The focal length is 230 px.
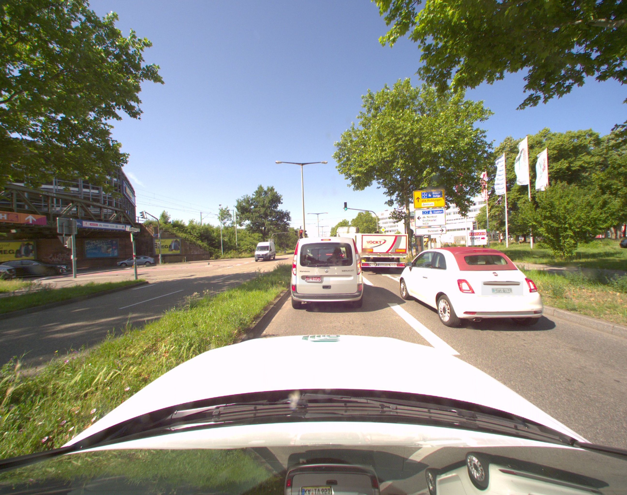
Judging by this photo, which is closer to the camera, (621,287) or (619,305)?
(619,305)

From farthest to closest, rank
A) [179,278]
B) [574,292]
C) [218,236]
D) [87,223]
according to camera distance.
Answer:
[218,236] → [87,223] → [179,278] → [574,292]

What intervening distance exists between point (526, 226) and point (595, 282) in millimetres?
10572

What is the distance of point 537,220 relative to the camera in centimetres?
1563

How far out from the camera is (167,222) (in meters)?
42.8

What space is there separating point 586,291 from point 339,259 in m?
6.78

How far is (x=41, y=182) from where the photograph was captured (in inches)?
460

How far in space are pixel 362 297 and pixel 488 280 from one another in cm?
242

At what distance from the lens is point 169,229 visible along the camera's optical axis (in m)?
40.0

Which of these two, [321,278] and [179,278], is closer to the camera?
[321,278]

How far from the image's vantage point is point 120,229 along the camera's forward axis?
34.1 m

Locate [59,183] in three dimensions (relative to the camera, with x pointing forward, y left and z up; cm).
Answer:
(1162, 1278, 307)

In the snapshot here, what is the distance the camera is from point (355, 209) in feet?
80.7

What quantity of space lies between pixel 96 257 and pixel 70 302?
34.7 metres

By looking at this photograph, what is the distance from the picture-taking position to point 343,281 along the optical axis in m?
5.45

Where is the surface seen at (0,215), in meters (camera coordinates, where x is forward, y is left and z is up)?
(21.72, 29.42, 2.78)

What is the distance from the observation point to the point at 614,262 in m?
12.2

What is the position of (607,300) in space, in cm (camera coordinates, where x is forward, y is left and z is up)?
(518, -638, -118)

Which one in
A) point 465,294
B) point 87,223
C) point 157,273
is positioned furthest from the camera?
point 87,223

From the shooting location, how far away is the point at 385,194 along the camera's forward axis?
65.1 ft

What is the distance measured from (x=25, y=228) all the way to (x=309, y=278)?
38555 millimetres

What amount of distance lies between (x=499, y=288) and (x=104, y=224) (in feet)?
139

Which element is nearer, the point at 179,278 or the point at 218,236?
the point at 179,278
